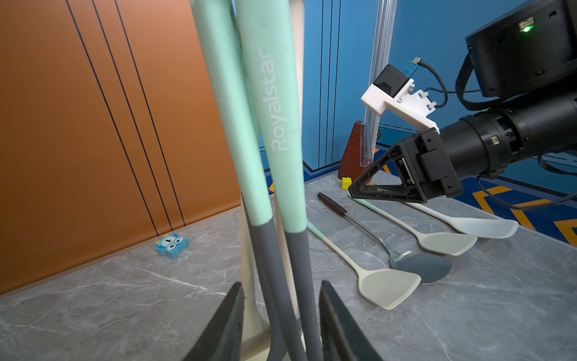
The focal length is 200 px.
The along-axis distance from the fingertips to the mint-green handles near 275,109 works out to 1 centimetre.
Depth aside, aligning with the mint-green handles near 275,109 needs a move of 0 centimetres left and 8 centimetres up.
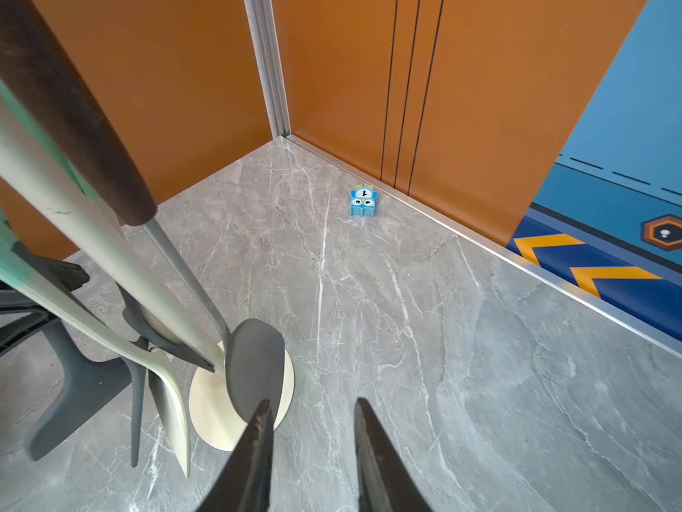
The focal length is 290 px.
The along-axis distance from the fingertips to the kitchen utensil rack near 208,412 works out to 18 centimetres.
